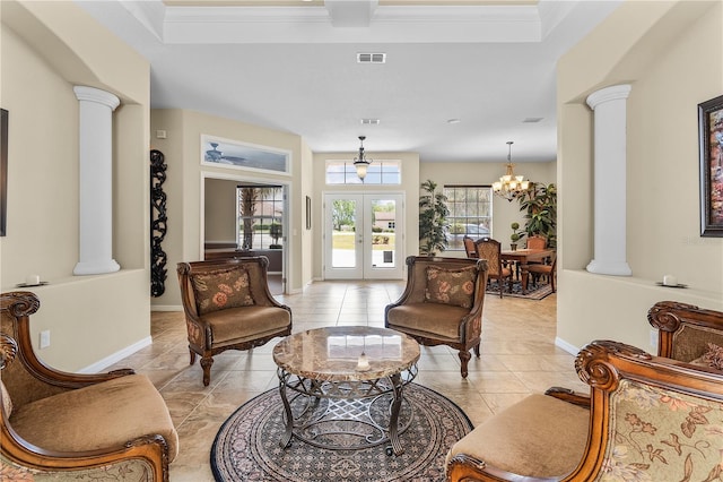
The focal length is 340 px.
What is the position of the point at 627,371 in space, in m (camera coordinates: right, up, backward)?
(0.67, -0.33, -0.85)

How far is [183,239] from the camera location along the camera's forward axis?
477cm

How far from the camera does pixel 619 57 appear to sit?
272 centimetres

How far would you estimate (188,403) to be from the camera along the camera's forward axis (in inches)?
92.1

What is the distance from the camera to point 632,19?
2596 millimetres

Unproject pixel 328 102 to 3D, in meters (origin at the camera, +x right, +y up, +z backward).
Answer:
(-0.46, 1.91, -4.62)

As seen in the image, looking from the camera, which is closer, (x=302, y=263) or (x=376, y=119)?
(x=376, y=119)

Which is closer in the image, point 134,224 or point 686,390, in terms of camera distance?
point 686,390

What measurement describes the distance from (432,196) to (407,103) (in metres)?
3.89

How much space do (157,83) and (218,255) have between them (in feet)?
12.5

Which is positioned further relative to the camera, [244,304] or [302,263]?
[302,263]

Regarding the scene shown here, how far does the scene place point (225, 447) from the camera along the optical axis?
185 centimetres

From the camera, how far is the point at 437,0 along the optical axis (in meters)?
2.99

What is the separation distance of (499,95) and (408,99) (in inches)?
46.8

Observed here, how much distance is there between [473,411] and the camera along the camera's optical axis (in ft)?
7.30

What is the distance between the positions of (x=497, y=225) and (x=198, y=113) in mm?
7010

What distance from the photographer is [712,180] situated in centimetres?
232

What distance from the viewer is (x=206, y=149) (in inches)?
199

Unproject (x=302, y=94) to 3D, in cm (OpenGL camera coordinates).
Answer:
(-77, 190, -435)

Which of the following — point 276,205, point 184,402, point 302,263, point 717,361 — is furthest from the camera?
point 276,205

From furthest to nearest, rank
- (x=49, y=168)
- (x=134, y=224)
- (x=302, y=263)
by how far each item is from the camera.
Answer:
(x=302, y=263) → (x=134, y=224) → (x=49, y=168)

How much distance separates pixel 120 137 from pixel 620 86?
485 centimetres

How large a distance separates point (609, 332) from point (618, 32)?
97.6 inches
